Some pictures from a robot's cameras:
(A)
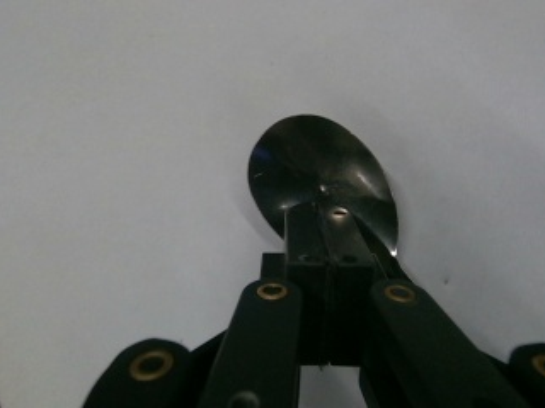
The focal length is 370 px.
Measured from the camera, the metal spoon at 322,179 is 9.9 cm away.
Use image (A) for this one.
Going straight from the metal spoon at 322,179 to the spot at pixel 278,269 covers 2.8 cm.
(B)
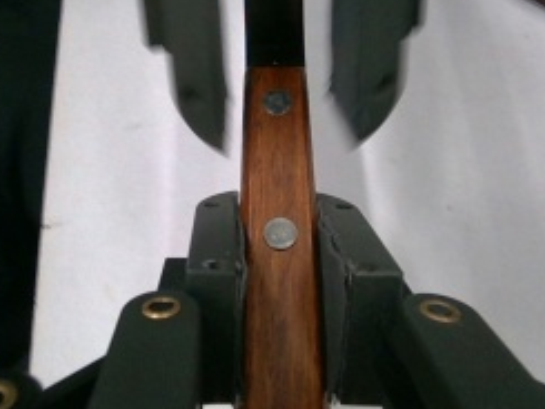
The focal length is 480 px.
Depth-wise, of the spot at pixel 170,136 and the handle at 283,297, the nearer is the handle at 283,297.
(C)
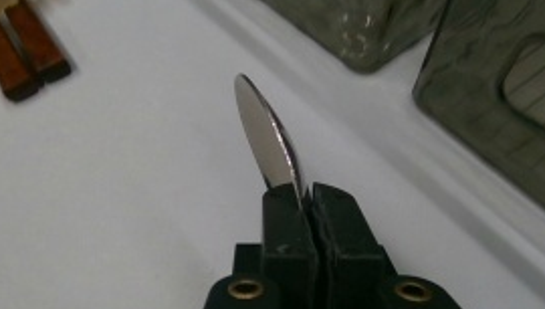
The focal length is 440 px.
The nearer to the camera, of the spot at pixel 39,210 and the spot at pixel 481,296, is the spot at pixel 481,296.
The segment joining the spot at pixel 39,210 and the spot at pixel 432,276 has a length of 15.7 cm.
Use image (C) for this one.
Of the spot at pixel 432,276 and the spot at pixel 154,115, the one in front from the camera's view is the spot at pixel 432,276.
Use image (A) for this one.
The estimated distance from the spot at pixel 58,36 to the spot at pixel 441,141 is 16.1 cm.
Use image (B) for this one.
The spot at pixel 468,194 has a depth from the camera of 15.7 cm.
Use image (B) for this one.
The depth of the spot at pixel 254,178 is 7.9 cm.
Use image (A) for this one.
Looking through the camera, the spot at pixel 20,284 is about 11.7 cm away.
